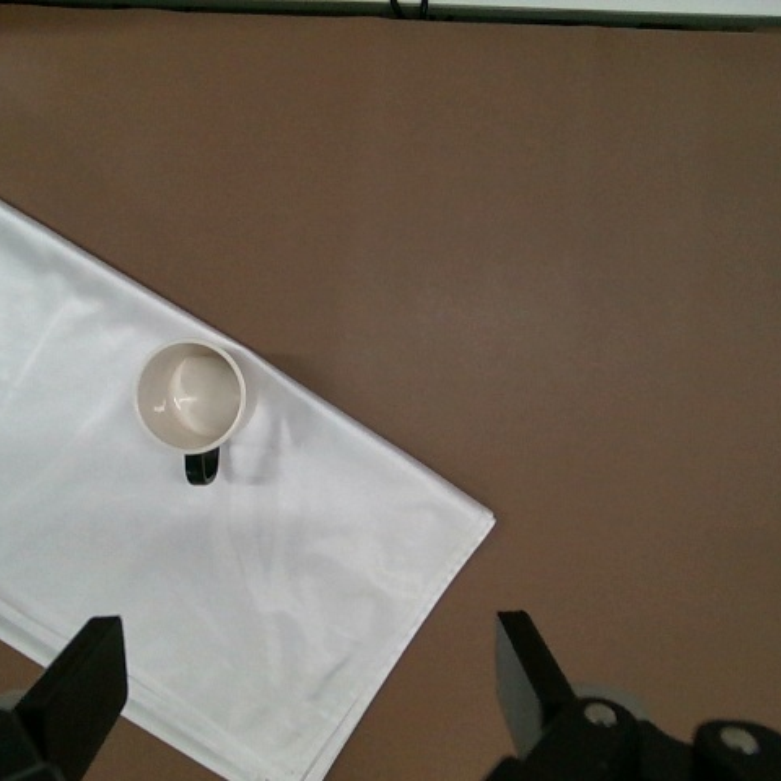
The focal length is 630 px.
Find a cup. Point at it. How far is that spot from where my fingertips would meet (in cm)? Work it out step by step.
Where the fingertips would meet: at (312, 622), depth ~ 16.4 cm
Cup: at (192, 394), depth ~ 59.7 cm
Forward = object depth - fingertip depth = 59.7 - 16.4 = 43.3 cm
Right of the fingertips ~ -14.1 cm
Down from the fingertips ~ -5.8 cm
Total distance = sqrt(forward**2 + right**2 + down**2) = sqrt(43.3**2 + (-14.1)**2 + (-5.8)**2) = 45.9 cm
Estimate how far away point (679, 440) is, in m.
0.59
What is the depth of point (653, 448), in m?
0.59
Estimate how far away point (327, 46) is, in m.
0.59
